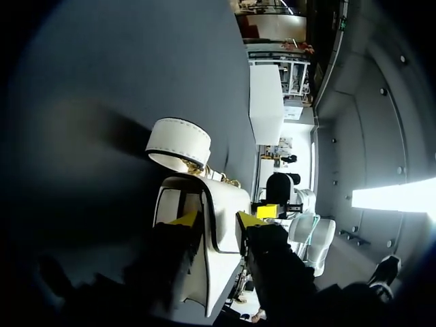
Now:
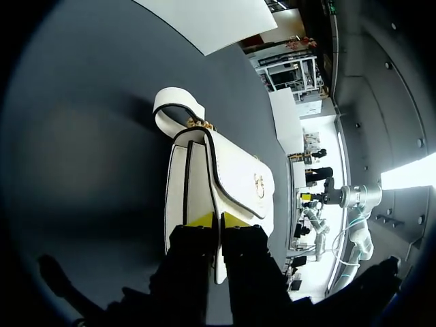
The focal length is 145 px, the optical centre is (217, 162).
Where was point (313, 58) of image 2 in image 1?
[306, 64]
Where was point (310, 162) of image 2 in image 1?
[278, 165]
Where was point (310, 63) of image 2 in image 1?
[301, 68]
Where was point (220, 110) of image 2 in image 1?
out of view
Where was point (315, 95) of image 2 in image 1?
[298, 101]
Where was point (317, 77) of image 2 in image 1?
[305, 84]
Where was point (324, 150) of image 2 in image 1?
[295, 156]
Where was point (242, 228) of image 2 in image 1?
on the gripper
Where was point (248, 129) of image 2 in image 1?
[200, 52]
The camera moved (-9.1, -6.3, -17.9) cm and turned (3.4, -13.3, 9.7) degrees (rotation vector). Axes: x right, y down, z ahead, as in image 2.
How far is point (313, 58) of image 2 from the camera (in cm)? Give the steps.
Match in image 1: (306, 64)
Lens distortion: too large to triangulate
Depth by eye ≈ 185.9 cm
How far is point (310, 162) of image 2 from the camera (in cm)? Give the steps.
Match in image 1: (278, 165)
Lens distortion: too large to triangulate
Depth by eye ≈ 426.9 cm
